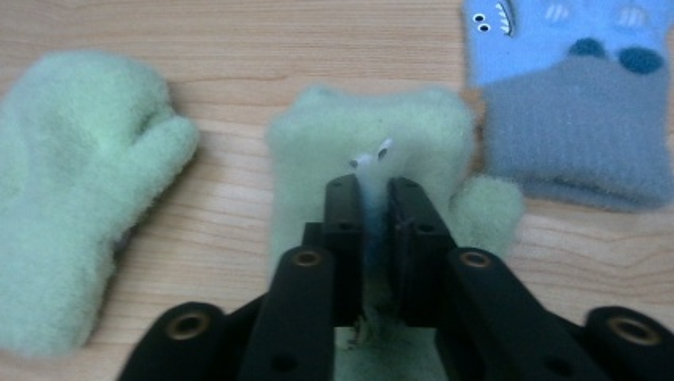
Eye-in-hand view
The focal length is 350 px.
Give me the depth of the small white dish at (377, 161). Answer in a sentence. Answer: There isn't a small white dish in this view.
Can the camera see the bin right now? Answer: no
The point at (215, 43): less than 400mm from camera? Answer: yes
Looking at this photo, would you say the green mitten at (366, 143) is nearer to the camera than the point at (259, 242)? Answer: yes
